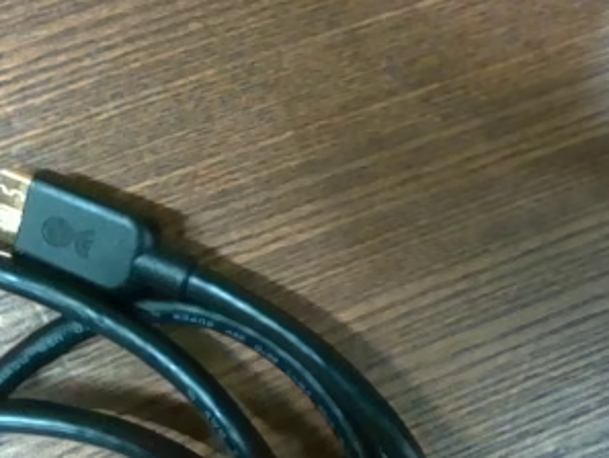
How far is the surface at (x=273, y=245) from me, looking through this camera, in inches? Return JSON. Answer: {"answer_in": 4.8}
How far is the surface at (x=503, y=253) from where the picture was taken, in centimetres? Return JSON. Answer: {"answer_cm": 13.0}
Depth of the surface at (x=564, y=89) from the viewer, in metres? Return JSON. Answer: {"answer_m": 0.134}
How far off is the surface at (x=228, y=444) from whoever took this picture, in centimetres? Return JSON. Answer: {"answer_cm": 10.9}
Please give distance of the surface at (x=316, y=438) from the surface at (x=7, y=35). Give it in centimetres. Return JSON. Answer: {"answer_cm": 8.9}
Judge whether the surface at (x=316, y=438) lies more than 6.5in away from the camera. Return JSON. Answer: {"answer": false}
